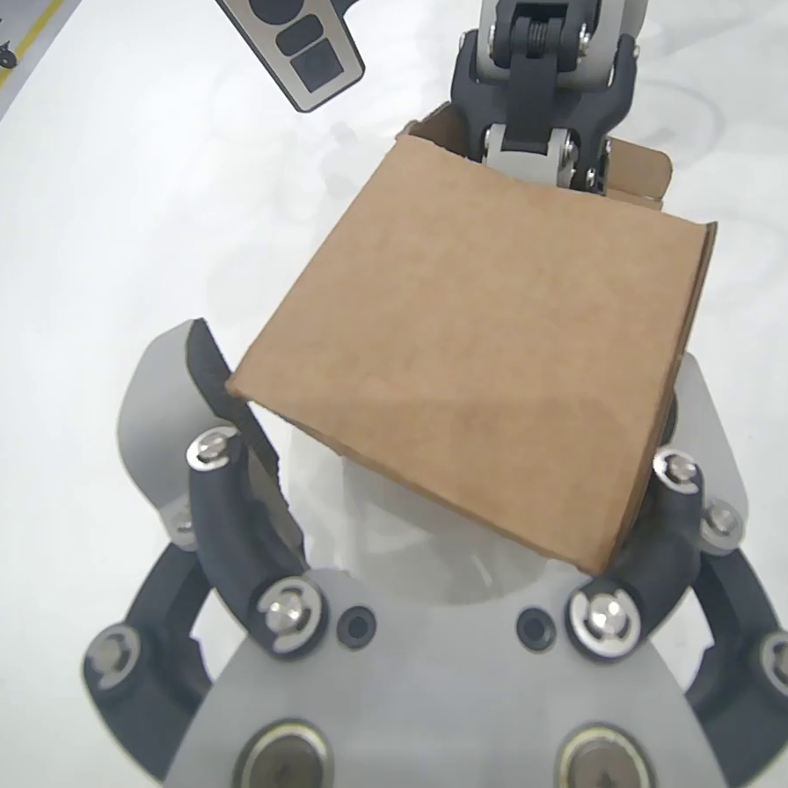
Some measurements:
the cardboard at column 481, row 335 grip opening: 0.08 meters
